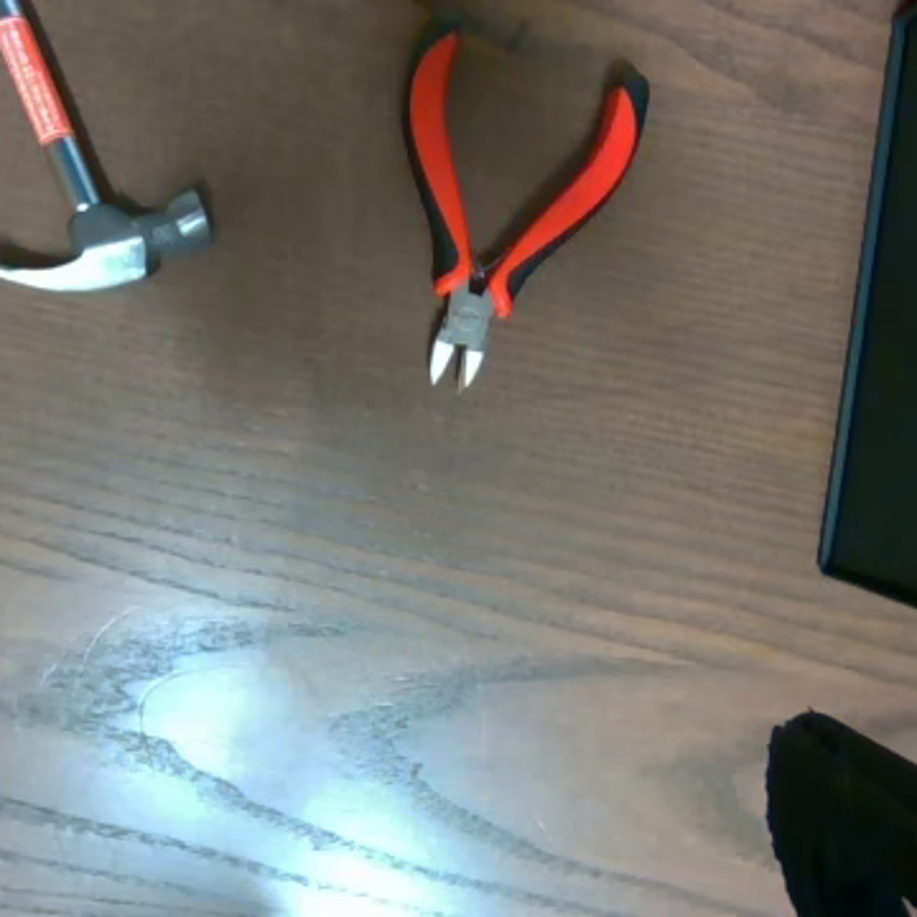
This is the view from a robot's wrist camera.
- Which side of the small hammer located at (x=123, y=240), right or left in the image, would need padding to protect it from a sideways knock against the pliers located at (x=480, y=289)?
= right
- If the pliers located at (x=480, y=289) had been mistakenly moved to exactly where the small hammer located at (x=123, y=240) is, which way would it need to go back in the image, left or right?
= right
